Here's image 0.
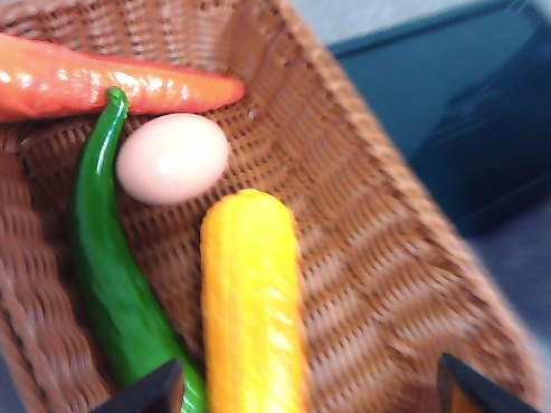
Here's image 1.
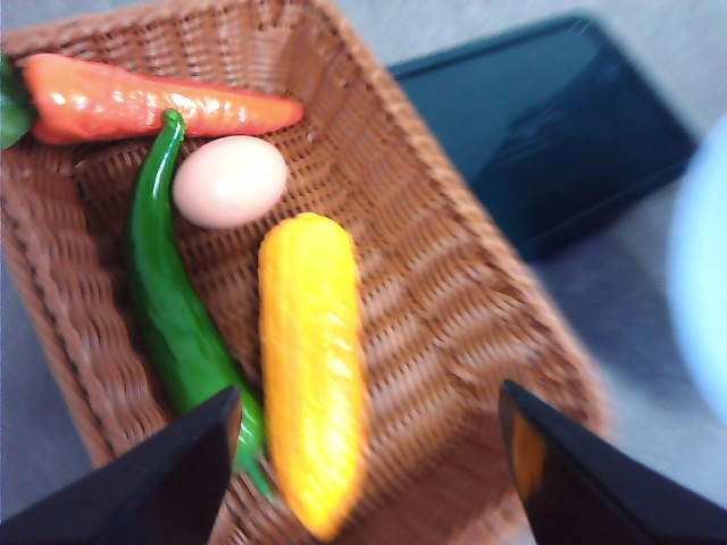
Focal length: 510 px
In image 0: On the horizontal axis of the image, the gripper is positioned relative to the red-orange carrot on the right.
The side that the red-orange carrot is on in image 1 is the left.
